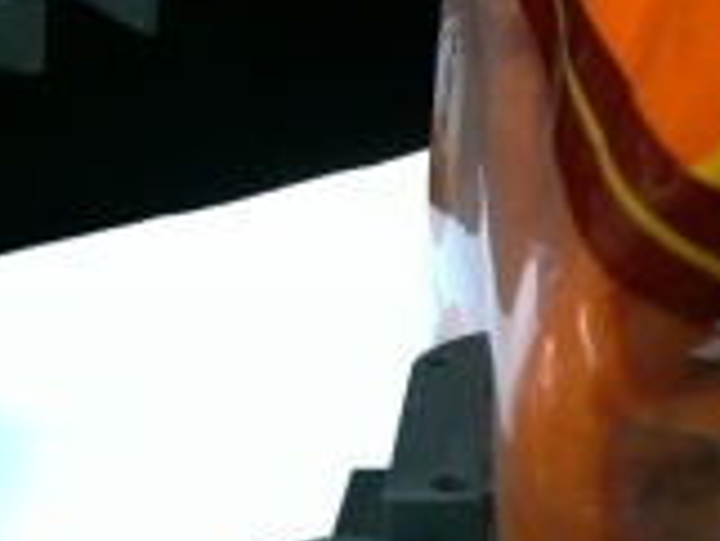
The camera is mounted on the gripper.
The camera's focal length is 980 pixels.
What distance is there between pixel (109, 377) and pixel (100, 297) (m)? 0.071
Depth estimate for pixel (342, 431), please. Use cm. 45.0
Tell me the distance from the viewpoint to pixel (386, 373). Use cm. 48.1
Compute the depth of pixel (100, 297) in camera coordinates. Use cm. 55.6
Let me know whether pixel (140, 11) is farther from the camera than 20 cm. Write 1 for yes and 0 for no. 1
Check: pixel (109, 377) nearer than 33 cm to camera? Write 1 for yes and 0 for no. 0
